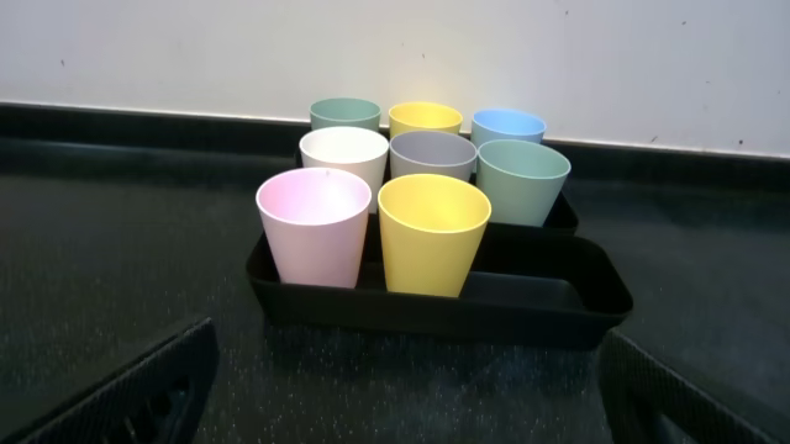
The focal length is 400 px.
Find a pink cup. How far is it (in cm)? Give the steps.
Pixel: (314, 199)
Endpoints: (307, 284), (315, 168)
Size in pixels = √((315 − 307)² + (284 − 168)²) = 116 px
Real size ≈ 8.3 cm
Depth = focal length × real size / size in pixels = 400 × 8.3 / 116 = 28.6 cm
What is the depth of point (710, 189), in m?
0.487
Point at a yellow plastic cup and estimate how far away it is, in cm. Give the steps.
Pixel: (435, 209)
Endpoints: (426, 294), (437, 175)
Size in pixels = √((437 − 426)² + (294 − 175)²) = 120 px
Real size ≈ 8.8 cm
Depth = focal length × real size / size in pixels = 400 × 8.8 / 120 = 29.3 cm
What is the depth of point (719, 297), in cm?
33.7
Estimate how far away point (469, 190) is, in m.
0.284
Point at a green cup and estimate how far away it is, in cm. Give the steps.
Pixel: (363, 110)
Endpoints: (310, 113), (379, 114)
Size in pixels = √((379 − 310)² + (114 − 113)²) = 69 px
Real size ≈ 7.6 cm
Depth = focal length × real size / size in pixels = 400 × 7.6 / 69 = 44.1 cm
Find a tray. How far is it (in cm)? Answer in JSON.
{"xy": [547, 276], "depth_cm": 34.4}
